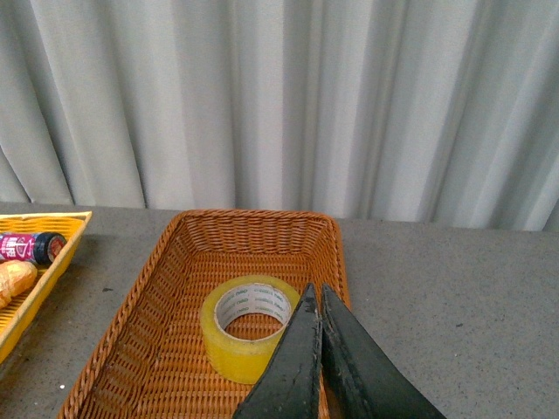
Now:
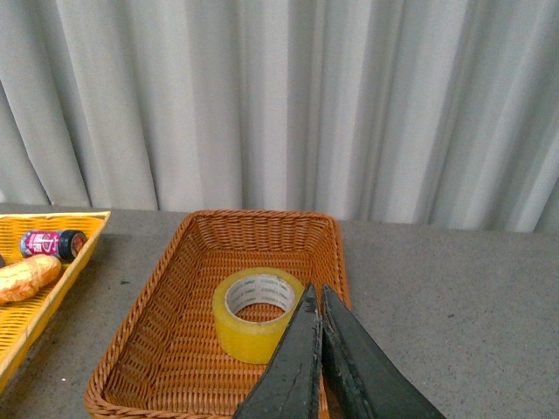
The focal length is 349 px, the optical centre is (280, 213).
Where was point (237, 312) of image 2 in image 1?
[228, 325]
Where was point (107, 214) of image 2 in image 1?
[89, 214]
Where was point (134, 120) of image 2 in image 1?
[116, 113]
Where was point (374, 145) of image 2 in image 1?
[375, 139]
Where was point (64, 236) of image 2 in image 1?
[40, 240]
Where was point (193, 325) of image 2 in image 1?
[180, 338]
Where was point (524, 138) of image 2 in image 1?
[536, 131]
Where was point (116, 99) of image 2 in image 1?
[96, 89]
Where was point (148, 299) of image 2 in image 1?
[129, 313]
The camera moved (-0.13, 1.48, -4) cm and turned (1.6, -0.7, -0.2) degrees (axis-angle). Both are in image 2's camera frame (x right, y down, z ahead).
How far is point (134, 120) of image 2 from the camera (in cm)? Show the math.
Same point in image 1: (116, 113)
Lens distortion: small
With the camera's turn undone = (116, 113) rotated by (-1.6, 0.7, 0.2) degrees = (123, 123)
Parallax in x = 123 − 134 = -11 px
Pixels from centre = 123 − 280 = -157 px
Depth = (focal length × move right − pixels from centre × move ahead) ÷ parallax = (349 × (-0.13) − (-157) × (-4)) ÷ (-11) = (-45.37 − 628) ÷ (-11) = -673.37 ÷ (-11) = 61.2 cm
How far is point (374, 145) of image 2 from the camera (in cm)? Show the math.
Same point in image 1: (375, 139)
Lens distortion: small
With the camera's turn undone = (375, 139) rotated by (-1.6, 0.7, 0.2) degrees = (379, 149)
Parallax in x = 379 − 374 = 5 px, too small to triangulate
Depth ≈ 64.9 cm
